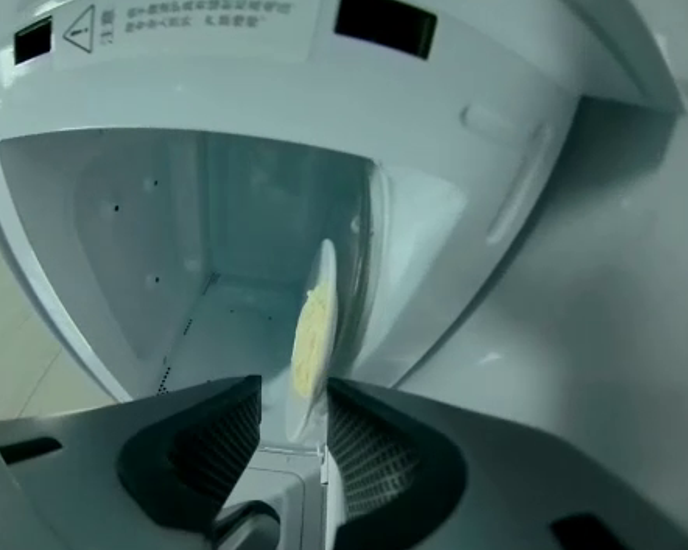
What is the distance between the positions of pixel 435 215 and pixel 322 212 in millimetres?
274

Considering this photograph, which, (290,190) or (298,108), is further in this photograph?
(290,190)

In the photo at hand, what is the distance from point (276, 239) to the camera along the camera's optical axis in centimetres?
35.4

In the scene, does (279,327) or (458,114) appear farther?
(279,327)

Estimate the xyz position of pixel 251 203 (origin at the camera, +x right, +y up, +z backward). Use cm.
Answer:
(-13.1, 10.5, -31.3)

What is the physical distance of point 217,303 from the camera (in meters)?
0.34

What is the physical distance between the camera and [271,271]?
15.25 inches

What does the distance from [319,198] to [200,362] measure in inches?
10.92

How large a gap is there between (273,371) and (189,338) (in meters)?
0.12

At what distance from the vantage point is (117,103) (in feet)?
0.11

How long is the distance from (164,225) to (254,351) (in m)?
0.21

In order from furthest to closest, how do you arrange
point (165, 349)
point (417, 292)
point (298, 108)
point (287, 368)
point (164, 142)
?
point (287, 368)
point (165, 349)
point (164, 142)
point (417, 292)
point (298, 108)

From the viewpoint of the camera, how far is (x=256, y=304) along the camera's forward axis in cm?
37.2

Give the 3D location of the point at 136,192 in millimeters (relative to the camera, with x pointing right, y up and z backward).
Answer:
(-173, 72, -144)

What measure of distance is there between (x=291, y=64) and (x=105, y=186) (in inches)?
6.32

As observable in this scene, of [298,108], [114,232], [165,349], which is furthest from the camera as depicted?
[165,349]

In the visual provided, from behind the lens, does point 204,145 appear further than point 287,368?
No

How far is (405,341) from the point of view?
0.367 ft

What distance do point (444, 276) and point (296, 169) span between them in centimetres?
26.8

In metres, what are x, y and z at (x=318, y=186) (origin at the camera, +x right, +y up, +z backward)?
(-0.032, 0.122, -0.311)

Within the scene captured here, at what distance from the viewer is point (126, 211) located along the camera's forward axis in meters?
0.14

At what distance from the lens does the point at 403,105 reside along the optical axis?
4.7 centimetres

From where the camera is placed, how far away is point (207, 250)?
0.33m
